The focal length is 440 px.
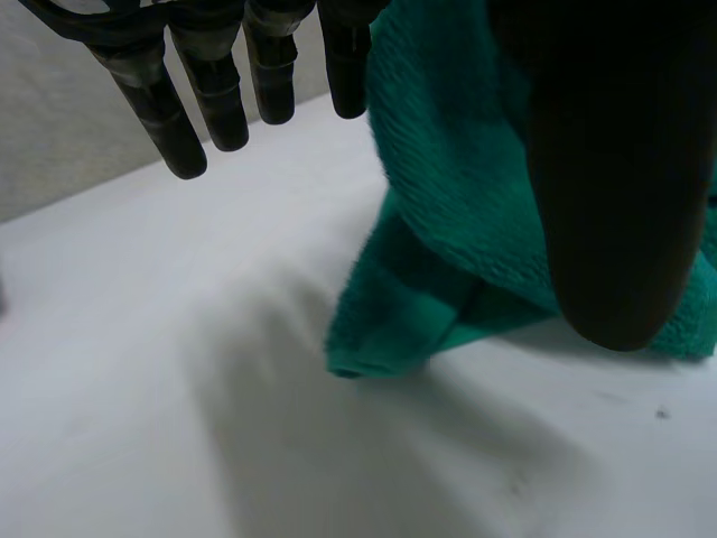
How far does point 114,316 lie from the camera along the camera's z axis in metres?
0.27

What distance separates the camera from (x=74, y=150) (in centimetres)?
59.0

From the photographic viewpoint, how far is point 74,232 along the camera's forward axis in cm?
44.0

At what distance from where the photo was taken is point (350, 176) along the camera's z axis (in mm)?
366

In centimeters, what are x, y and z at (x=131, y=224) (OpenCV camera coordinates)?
(-21.3, -4.5, 40.9)

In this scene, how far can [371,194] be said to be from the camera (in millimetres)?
328

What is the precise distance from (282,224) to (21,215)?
47.9cm

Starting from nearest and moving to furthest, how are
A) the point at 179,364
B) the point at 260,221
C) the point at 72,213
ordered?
the point at 179,364, the point at 260,221, the point at 72,213

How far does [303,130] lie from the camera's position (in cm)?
55.0

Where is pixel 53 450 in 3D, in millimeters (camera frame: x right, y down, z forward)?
(-133, 77, 188)

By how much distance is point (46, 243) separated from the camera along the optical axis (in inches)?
17.05

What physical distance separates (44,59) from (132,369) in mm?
528

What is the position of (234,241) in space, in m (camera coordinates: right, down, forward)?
(-0.089, -0.022, 0.315)

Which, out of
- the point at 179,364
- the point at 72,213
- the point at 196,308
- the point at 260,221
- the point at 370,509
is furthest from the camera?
the point at 72,213

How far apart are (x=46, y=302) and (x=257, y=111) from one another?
1.554ft

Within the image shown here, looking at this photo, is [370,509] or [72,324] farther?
[72,324]

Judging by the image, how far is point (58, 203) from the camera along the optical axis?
59.1cm

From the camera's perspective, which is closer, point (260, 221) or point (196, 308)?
point (196, 308)

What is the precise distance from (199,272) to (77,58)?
46.3 centimetres

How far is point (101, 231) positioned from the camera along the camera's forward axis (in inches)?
16.43

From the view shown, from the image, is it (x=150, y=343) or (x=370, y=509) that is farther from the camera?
(x=150, y=343)

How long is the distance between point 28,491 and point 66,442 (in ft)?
0.07

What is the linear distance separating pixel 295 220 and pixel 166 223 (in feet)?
0.46
